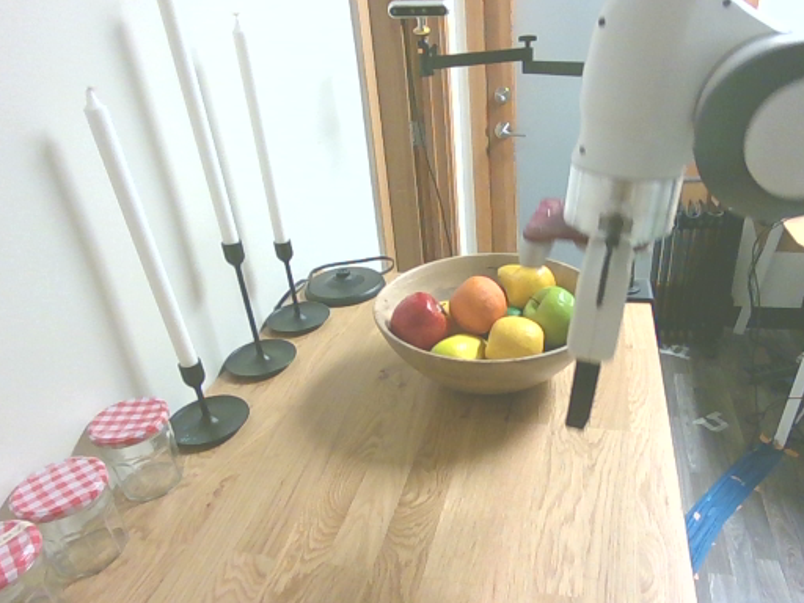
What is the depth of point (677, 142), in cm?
43.3
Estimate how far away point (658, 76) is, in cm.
40.4
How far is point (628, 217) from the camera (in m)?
0.451
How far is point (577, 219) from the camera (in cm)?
47.4
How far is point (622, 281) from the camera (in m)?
0.426
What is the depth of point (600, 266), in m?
0.433
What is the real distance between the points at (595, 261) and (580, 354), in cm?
6.8
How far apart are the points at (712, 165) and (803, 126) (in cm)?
5.1
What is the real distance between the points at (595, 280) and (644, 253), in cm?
8.0
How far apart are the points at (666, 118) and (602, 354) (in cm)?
16.7
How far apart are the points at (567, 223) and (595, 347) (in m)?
0.107
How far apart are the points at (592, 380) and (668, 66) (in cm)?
23.9
